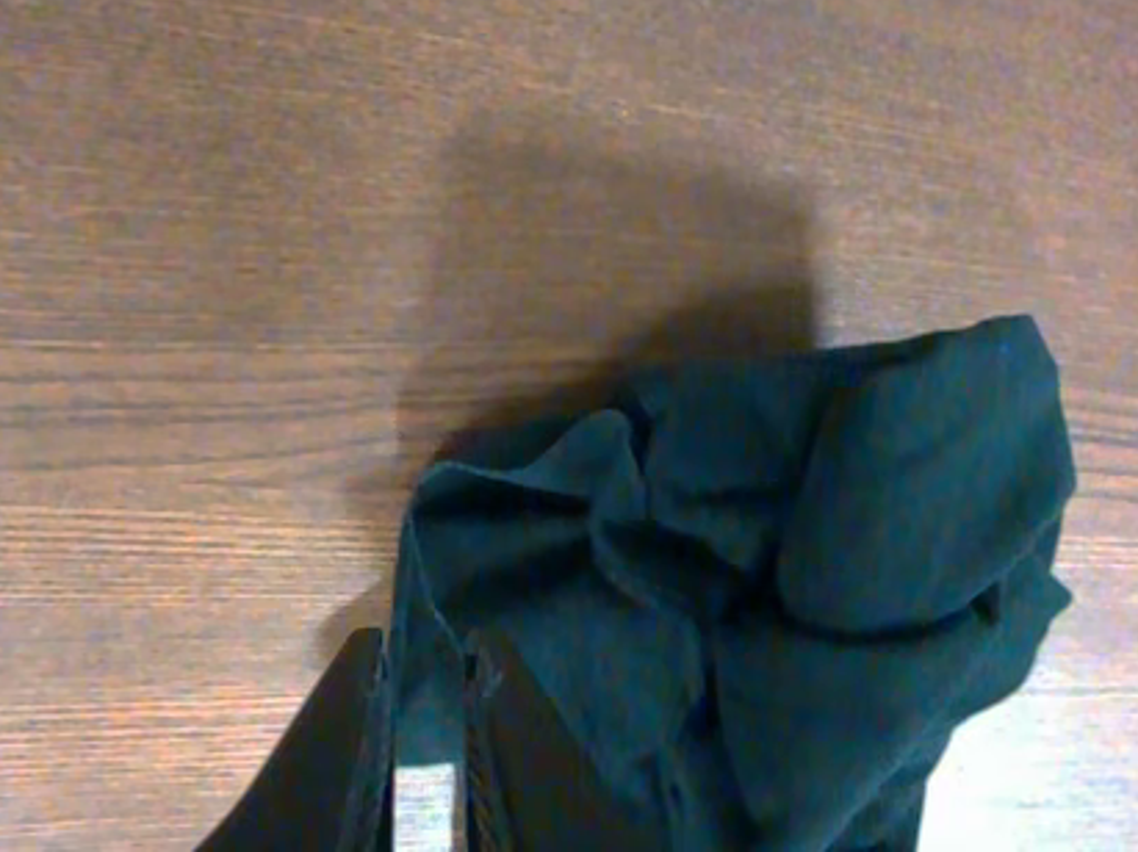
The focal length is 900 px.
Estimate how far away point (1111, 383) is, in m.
0.30
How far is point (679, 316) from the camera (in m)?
0.25
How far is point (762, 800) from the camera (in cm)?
22.0
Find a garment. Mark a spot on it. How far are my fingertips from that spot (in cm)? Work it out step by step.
Where the fingertips would meet: pixel (430, 673), depth: about 9.5 cm
Garment: pixel (751, 546), depth: about 23.4 cm
Forward = object depth - fingertip depth = 23.4 - 9.5 = 13.9 cm
Right of the fingertips: about 8.2 cm
Down from the fingertips: about 1.6 cm
Total distance = sqrt(forward^2 + right^2 + down^2) = sqrt(13.9^2 + 8.2^2 + 1.6^2) = 16.2 cm
